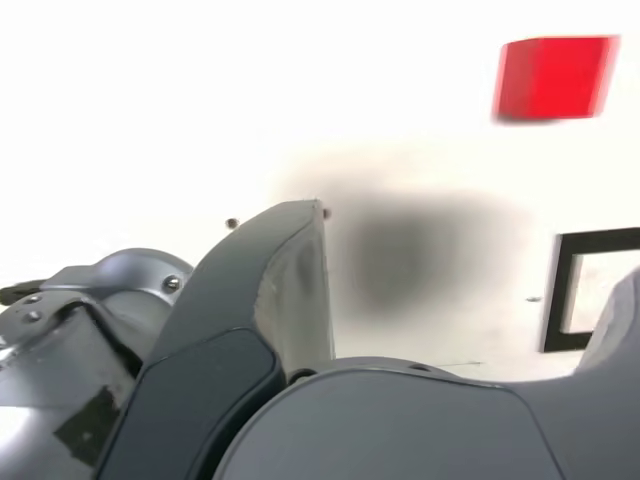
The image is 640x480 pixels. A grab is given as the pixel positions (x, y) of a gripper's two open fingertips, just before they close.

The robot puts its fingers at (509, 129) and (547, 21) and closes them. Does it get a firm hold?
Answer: Yes

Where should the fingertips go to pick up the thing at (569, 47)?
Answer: [[503, 132], [582, 19]]

